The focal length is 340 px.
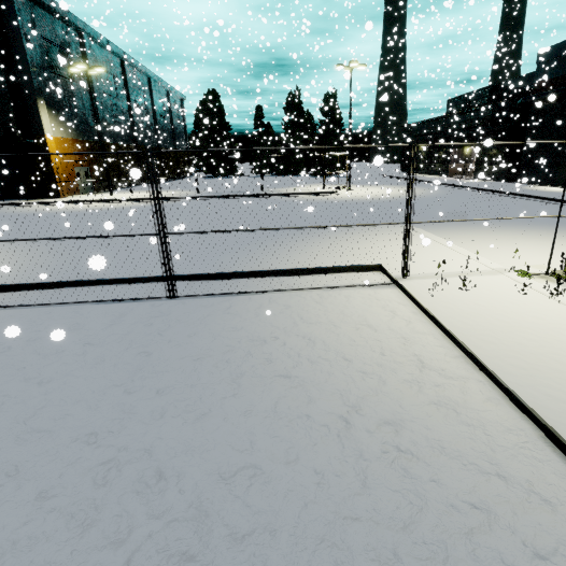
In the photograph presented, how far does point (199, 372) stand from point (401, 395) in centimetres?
273

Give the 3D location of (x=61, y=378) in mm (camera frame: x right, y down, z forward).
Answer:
(-3042, 1311, 5071)

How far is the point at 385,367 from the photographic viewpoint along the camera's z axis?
4.75 meters

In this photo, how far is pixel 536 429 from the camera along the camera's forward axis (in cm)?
351

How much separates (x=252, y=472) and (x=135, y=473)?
111 centimetres

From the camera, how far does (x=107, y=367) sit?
5252 mm

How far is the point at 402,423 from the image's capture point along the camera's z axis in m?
3.76

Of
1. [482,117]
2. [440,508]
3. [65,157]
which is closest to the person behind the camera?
[440,508]

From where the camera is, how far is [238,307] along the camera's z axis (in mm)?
7039

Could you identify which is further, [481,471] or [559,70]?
[559,70]

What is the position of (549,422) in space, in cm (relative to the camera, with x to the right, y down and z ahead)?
(276, 144, 340)

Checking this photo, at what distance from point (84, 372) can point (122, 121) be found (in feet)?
156

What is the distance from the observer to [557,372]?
4.15m

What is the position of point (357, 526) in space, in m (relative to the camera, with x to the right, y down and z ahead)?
(0.61, 1.94, 2.77)

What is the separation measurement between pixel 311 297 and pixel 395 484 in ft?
14.8

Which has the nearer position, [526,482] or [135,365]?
[526,482]

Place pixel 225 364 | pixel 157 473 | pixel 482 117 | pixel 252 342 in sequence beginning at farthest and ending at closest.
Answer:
1. pixel 482 117
2. pixel 252 342
3. pixel 225 364
4. pixel 157 473

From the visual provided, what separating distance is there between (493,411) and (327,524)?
2.32 m

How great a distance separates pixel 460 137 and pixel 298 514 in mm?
47573

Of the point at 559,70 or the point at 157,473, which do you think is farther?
the point at 559,70

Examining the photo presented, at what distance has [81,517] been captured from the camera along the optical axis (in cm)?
308

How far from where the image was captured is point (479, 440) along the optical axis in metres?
3.46

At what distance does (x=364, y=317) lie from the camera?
6.26 metres
